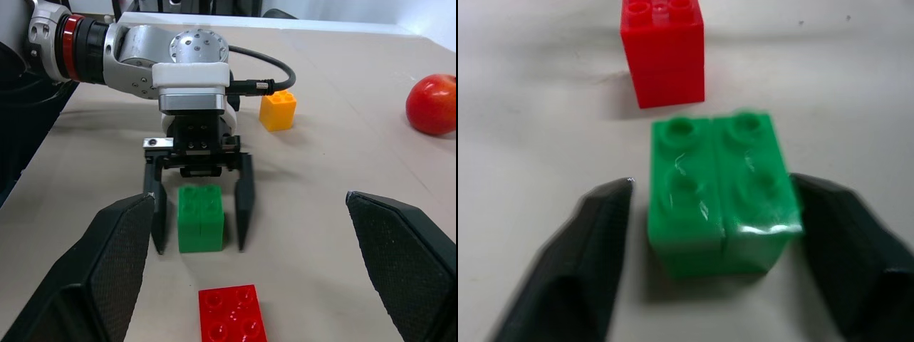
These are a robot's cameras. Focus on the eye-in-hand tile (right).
Operator: How wide do my fingers need to spread to hold the green cube at (x=718, y=200), in cm?
Robot: roughly 3.7 centimetres
Operator: How far does the green cube at (x=718, y=200) lie from the point of view of this shot, in cm?
Robot: roughly 6.9 centimetres
